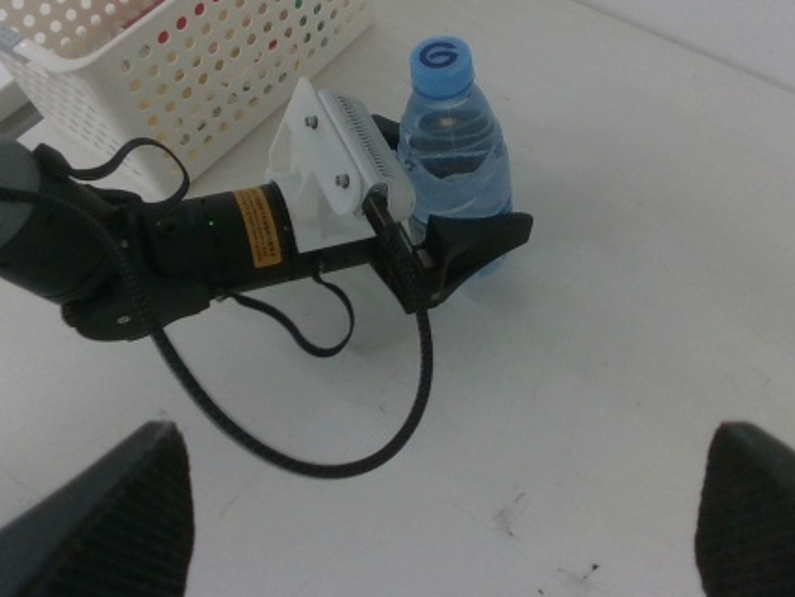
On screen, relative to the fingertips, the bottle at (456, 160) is higher.
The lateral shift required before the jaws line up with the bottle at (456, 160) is 2.3 centimetres to the right.
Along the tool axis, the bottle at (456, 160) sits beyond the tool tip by 33.5 centimetres.
